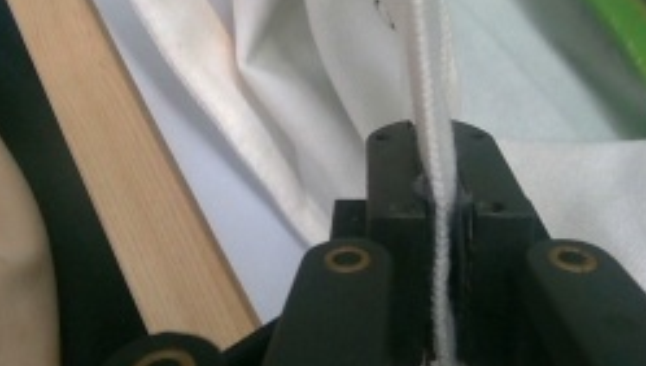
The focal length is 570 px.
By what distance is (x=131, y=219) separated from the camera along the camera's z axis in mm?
196

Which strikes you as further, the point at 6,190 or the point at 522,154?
the point at 6,190

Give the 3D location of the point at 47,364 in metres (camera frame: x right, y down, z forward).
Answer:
(-0.112, 0.074, 0.250)

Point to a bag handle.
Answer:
[426, 149]

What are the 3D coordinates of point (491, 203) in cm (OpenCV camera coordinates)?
(2.4, 0.3, 7.9)

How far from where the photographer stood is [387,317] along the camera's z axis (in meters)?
0.063

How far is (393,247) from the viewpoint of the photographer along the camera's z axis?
8.1 centimetres

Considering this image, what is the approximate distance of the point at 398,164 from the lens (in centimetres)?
9.2

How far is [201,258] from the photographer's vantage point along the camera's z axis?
186 millimetres

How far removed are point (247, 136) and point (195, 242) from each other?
0.134ft

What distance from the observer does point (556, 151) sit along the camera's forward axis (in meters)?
0.156

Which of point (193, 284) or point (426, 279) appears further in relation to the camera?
point (193, 284)

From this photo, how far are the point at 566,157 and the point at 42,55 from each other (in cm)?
19.6

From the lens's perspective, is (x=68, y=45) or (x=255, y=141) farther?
(x=68, y=45)

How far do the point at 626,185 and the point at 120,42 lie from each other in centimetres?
17.1

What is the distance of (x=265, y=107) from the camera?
0.174 meters

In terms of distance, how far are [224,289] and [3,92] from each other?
0.204m

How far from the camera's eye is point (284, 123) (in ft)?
0.564
